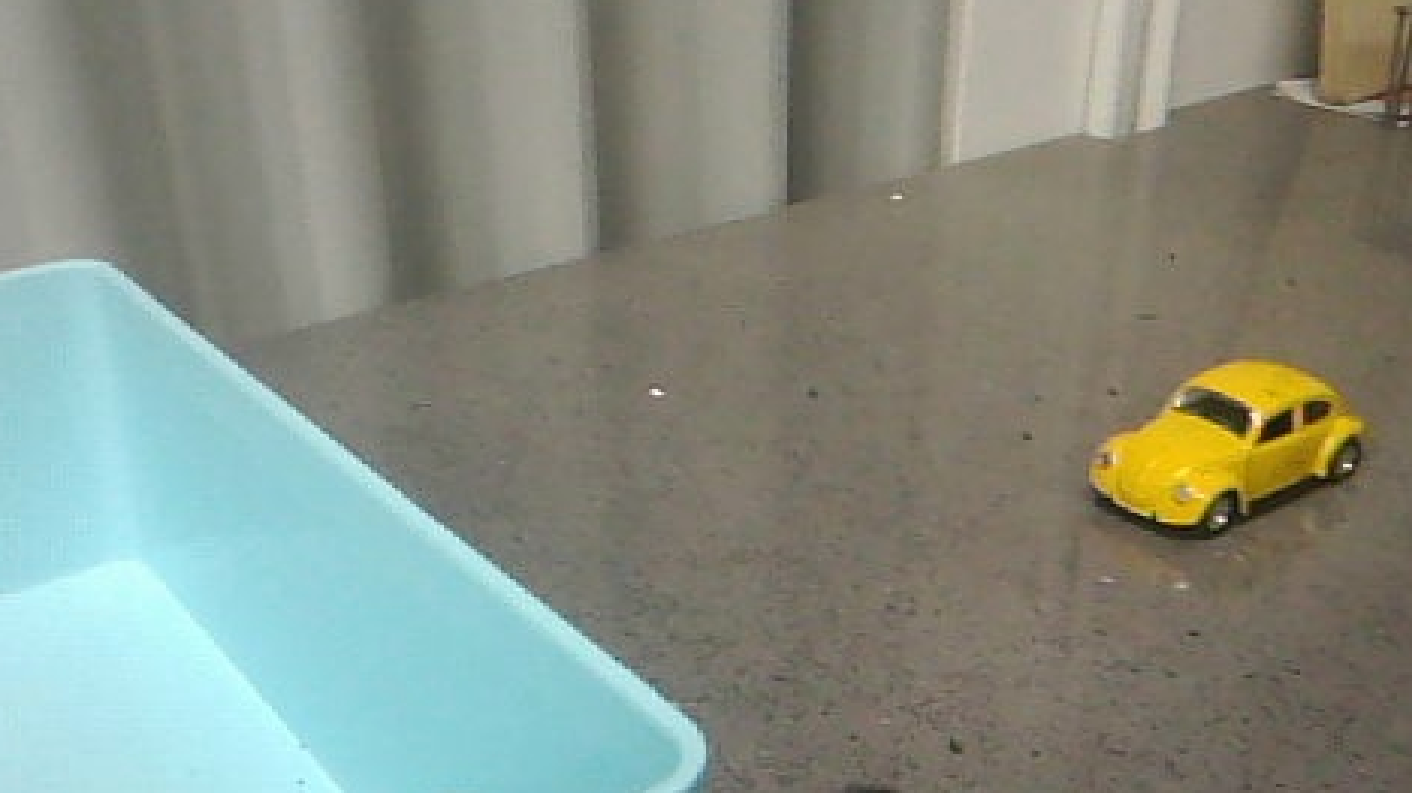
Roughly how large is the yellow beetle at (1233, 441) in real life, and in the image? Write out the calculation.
Real span ≈ 8.8 cm
Endpoints: (1108, 497), (1337, 396)
Span in pixels = √((1337 − 1108)² + (497 − 396)²) = 250 px
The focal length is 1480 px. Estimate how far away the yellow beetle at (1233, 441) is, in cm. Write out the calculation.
Depth = focal length × real span / span in pixels = 1480 × 8.8 / 250 = 52.1 cm
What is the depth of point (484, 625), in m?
0.290
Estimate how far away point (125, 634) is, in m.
0.447
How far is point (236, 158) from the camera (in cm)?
68.5
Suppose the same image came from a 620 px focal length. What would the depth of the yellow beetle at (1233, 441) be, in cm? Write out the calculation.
Depth = focal length × real span / span in pixels = 620 × 8.8 / 250 = 21.8 cm
